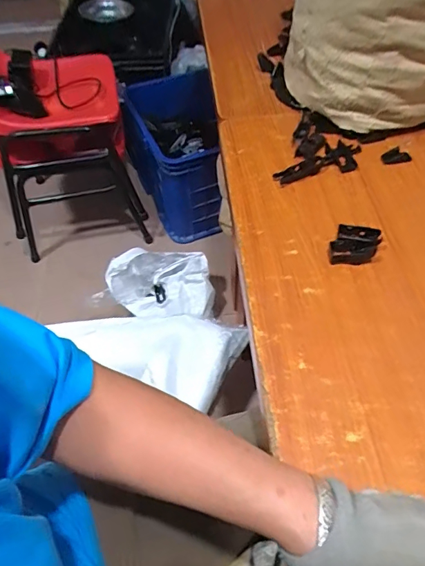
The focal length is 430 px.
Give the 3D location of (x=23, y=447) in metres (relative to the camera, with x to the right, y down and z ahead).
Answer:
(-0.120, 0.105, 0.273)

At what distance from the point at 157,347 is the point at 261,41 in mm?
675

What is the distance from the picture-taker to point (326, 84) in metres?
0.61

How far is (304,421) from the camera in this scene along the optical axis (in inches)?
15.25

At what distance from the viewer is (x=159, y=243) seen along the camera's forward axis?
1.35 m

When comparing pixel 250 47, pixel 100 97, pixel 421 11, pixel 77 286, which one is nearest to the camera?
pixel 421 11

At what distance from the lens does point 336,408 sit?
39.3 centimetres

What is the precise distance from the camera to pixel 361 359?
1.383ft

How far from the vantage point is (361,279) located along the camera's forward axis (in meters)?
0.48

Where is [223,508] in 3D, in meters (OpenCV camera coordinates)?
(0.007, 0.152, 0.288)

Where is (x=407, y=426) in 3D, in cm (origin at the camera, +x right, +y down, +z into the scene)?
(17.3, 12.8, 38.2)

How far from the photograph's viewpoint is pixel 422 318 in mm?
451

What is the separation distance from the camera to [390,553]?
0.26 m

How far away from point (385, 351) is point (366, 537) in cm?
19.7

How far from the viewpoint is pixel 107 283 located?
3.571 feet

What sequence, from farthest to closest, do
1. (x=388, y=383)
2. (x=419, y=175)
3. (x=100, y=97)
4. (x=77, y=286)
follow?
(x=77, y=286)
(x=100, y=97)
(x=419, y=175)
(x=388, y=383)

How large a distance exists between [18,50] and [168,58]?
27.13 inches

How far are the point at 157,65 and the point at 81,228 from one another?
594 mm

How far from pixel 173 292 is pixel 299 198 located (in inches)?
23.10

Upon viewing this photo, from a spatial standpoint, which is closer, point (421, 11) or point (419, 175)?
point (421, 11)

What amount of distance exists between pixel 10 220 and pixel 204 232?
588 mm

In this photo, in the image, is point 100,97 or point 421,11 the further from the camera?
point 100,97
